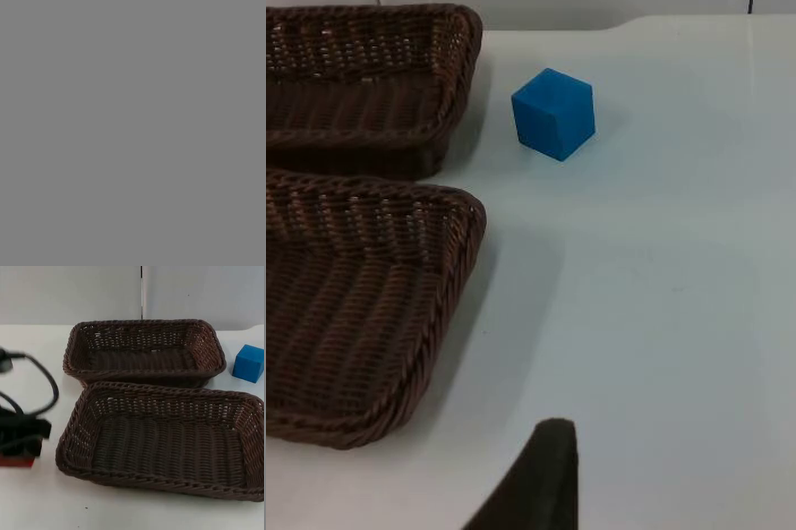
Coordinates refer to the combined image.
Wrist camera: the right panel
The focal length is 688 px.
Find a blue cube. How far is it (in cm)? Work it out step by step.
Position in the image: (553, 112)
Endpoints: (512, 97), (594, 130)
Size in the image = sqrt((594 - 512)**2 + (130 - 97)**2) = 88 px
True size ~ 7.7 cm
Depth = focal length * true size / size in the image = 688 * 7.7 / 88 = 60.2 cm
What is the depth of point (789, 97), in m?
0.627
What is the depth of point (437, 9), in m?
0.624
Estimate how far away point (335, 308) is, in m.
0.480
